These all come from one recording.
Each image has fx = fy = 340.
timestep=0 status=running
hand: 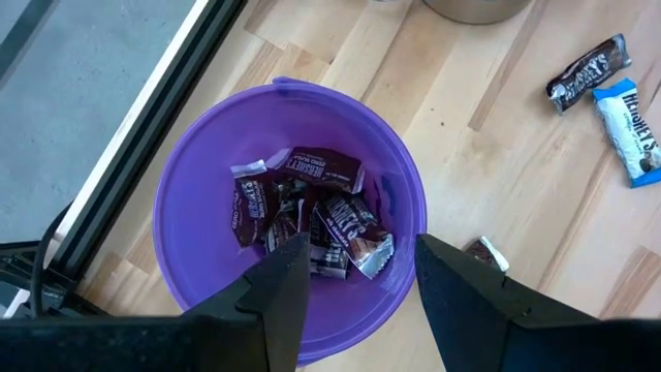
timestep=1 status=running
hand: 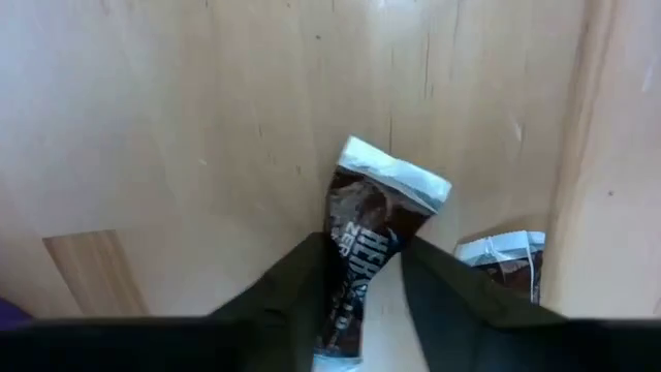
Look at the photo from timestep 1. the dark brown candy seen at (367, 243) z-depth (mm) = 92
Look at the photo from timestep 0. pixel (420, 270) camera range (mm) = 99
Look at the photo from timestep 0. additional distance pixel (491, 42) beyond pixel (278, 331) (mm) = 229
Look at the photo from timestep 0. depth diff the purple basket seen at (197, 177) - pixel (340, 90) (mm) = -94
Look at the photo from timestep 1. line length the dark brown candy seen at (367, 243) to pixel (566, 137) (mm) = 71
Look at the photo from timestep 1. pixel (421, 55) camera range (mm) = 90
